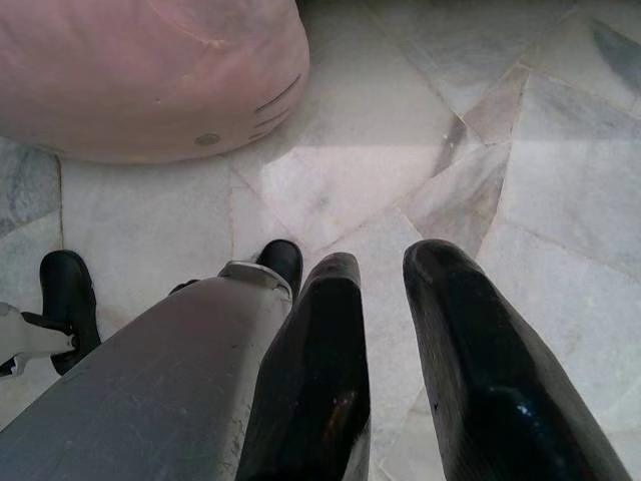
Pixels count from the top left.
> How far off is the spot at x=294, y=91 from whoever took this picture?
(A) 23.9 cm (B) 108.1 cm (C) 11.2 cm (D) 50.8 cm
D
> In three-dimensional space, how far apart are the spot at x=294, y=91 and the spot at x=206, y=186?
(A) 11.2 cm (B) 5.9 cm (C) 21.4 cm
C
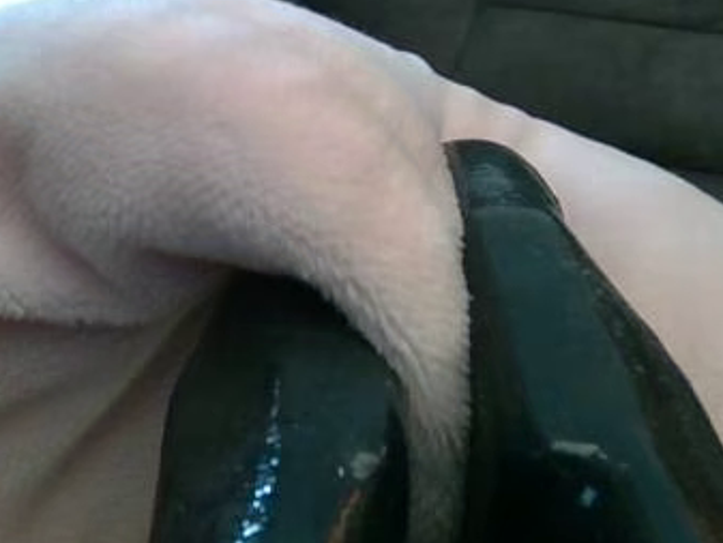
> How far off is the spot at x=256, y=254 from whoever took this picture?
(A) 11.1 cm (B) 6.1 cm
B
> In three-dimensional space, how far apart are the spot at x=361, y=194 and the spot at x=144, y=59?
2.0 cm
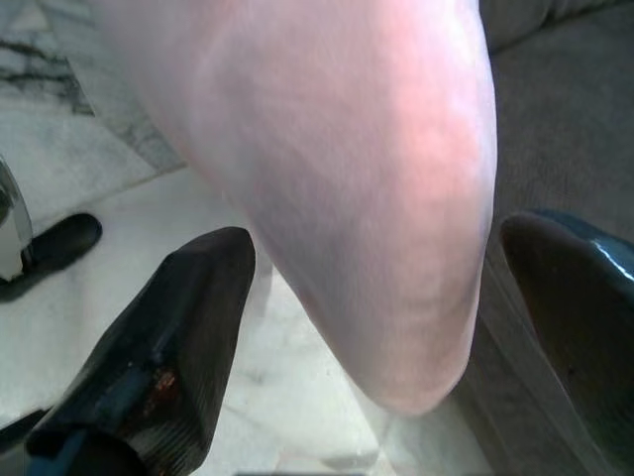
> How far off is the spot at x=465, y=246 from whoever took this picture?
(A) 17.7 cm (B) 8.5 cm
B
> In three-dimensional space, how far apart are the spot at x=304, y=124 and the spot at x=604, y=447?
(A) 7.9 cm (B) 15.8 cm (C) 31.4 cm
A
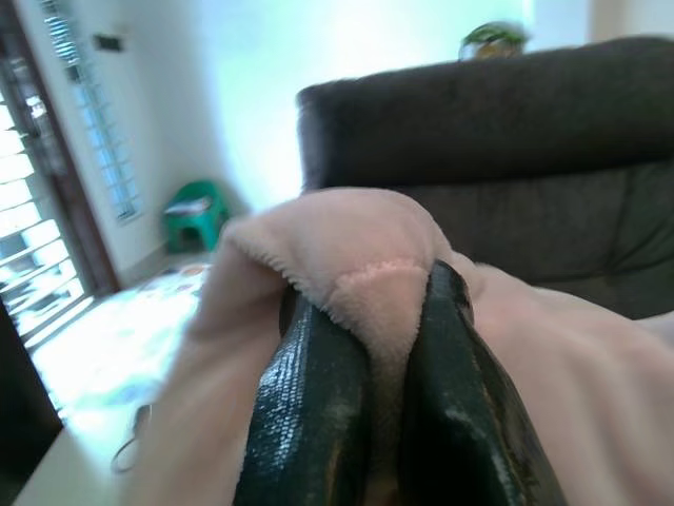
> How far off is the spot at x=272, y=295 from whoever took this picture?
(A) 3.6 cm (B) 9.3 cm (C) 14.9 cm (D) 5.8 cm
B
> In three-dimensional space, how far apart are the spot at x=640, y=78 and the spot at x=272, y=295?
(A) 45.6 cm (B) 91.6 cm
B
